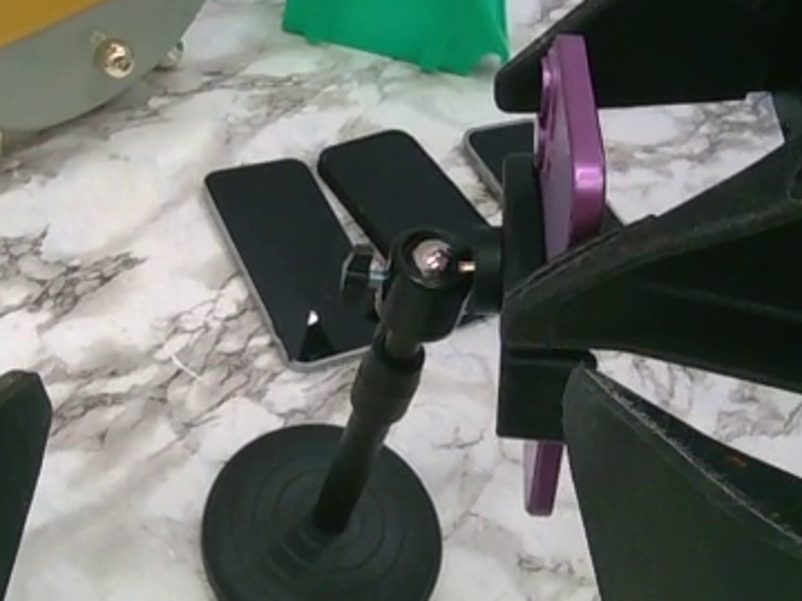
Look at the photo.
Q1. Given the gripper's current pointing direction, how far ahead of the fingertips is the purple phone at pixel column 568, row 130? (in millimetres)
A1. 82 mm.

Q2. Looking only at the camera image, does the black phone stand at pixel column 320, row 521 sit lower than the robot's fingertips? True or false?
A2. True.

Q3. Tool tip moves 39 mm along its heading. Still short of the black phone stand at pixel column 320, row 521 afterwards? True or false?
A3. True.

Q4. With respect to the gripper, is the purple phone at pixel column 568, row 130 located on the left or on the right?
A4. Right.

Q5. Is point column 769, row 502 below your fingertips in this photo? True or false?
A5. True.

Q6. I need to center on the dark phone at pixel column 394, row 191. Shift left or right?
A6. Right.

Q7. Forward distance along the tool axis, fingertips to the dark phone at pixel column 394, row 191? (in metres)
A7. 0.323 m.

